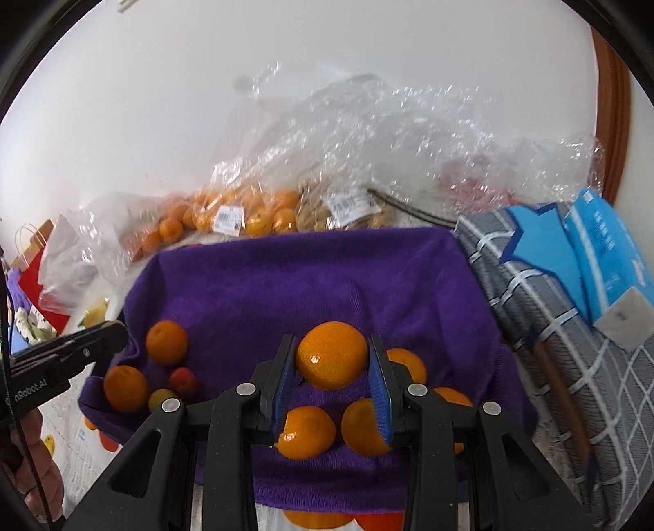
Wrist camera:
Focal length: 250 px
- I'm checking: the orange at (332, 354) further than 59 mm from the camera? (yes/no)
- yes
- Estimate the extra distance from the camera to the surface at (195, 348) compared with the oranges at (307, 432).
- 74 mm
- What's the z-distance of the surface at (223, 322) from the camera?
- 207 mm
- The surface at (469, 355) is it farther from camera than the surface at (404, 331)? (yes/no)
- no
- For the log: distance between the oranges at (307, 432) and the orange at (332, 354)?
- 53 mm
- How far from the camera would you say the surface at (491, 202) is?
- 225 mm
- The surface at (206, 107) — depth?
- 285 mm
